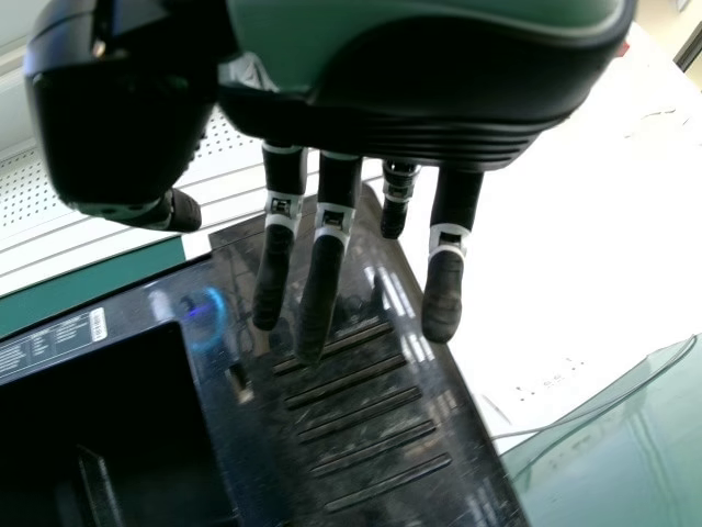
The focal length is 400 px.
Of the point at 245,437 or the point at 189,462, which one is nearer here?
the point at 245,437

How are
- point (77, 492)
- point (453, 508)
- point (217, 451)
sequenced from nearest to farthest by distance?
point (453, 508) < point (217, 451) < point (77, 492)

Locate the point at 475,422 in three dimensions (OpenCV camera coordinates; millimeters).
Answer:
(52, 88, 175)

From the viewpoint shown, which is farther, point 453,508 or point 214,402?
point 214,402

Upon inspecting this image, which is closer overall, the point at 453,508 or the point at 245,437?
the point at 453,508

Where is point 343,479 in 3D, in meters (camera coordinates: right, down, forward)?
(-0.011, 0.112, 0.165)

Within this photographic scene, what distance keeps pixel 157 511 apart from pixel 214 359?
0.37m

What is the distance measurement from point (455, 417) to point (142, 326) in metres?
0.20

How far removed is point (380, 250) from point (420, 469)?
11.3cm

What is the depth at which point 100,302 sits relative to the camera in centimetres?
23.6

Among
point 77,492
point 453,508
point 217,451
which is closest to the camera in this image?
point 453,508

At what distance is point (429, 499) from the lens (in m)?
0.16

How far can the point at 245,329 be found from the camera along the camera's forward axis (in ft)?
0.66

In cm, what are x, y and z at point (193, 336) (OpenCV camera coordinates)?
(-10.6, 6.1, 22.7)

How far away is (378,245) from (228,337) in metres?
0.10

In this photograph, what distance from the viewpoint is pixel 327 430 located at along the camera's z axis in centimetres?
17.5

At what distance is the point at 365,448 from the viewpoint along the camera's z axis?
17.1 cm

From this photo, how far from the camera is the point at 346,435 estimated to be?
0.571ft

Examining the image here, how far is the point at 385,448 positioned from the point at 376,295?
0.08 metres

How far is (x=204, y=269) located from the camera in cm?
24.5

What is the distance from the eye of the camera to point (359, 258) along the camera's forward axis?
0.701 feet

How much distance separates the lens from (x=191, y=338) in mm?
226

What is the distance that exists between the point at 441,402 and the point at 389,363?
0.03 metres
